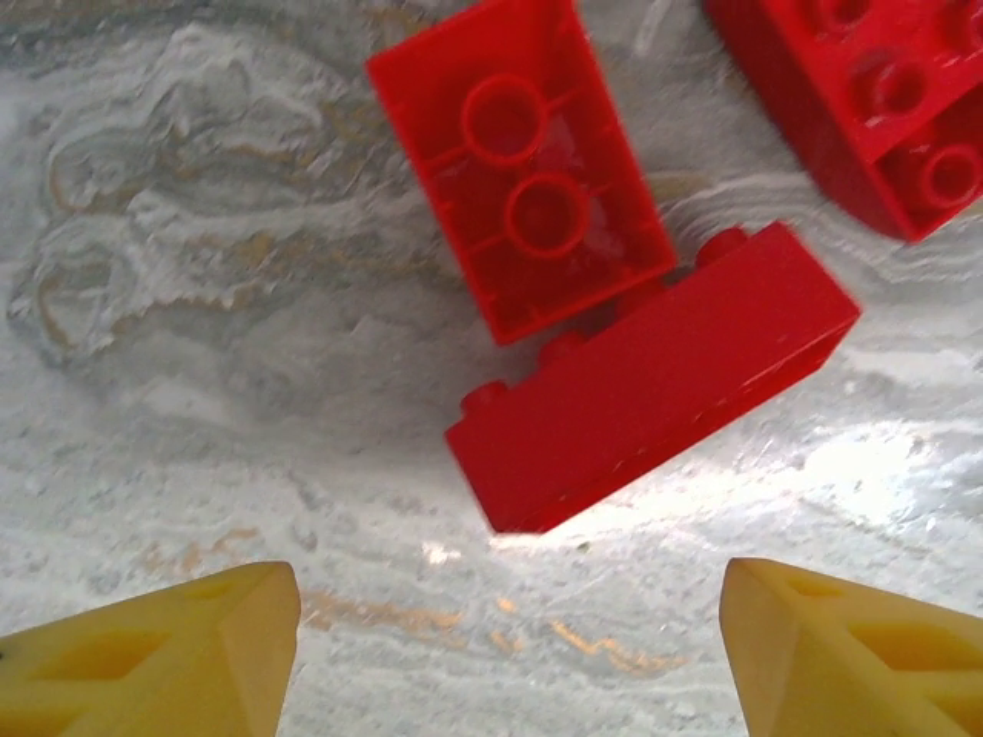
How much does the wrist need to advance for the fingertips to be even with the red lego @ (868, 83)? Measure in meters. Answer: Around 0.034 m
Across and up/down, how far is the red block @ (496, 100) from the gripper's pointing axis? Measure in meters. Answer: 0.002 m to the left / 0.069 m up
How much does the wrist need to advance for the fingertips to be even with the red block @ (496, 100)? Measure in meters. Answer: Around 0.031 m
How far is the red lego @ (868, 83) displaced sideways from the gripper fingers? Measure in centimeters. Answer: 5.6 cm to the right
